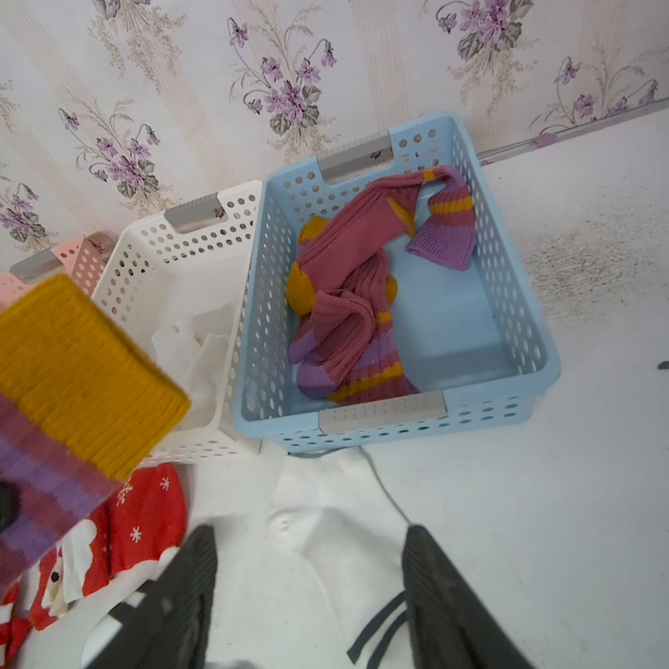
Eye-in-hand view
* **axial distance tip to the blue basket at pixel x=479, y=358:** 21.0 centimeters
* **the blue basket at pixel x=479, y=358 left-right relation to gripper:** right
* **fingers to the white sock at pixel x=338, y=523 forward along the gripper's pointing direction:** 13.2 centimeters
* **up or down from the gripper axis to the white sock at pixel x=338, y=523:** down
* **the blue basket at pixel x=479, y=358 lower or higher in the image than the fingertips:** higher
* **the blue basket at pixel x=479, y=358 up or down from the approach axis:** down
